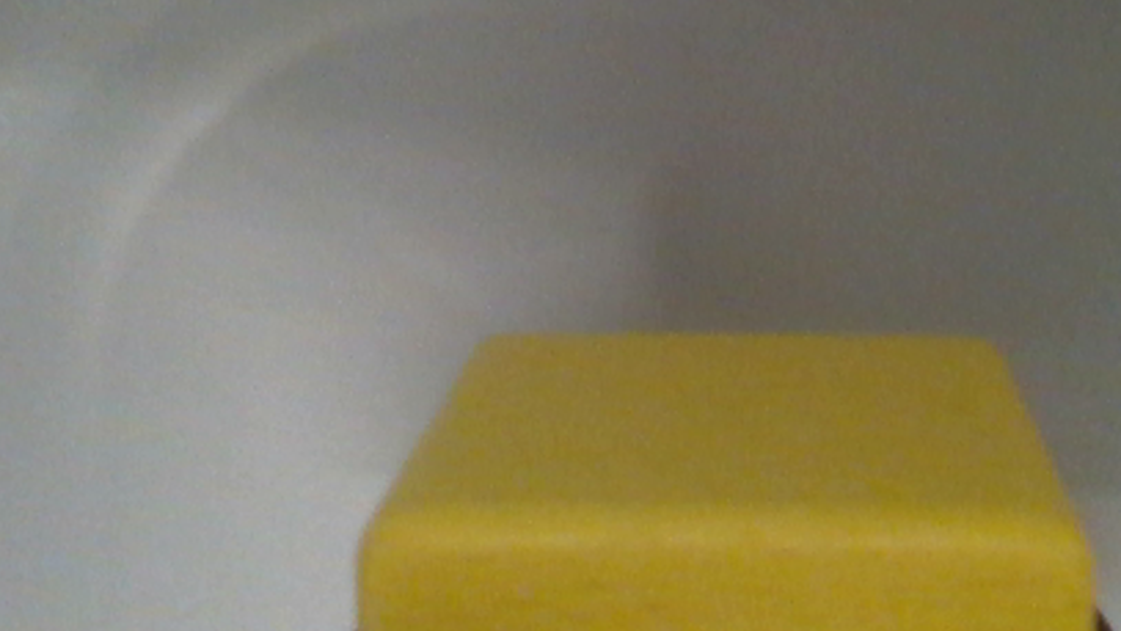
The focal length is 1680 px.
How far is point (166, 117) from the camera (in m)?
0.162
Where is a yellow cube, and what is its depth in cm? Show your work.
Position in the image: (640, 533)
Edges: (370, 531), (1078, 531)
Apparent size = 1078 − 370 = 708 px
Actual size ≈ 4.3 cm
Depth = focal length × actual size / apparent size = 1680 × 4.3 / 708 = 10.2 cm
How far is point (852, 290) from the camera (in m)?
0.161
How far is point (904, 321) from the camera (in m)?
0.161
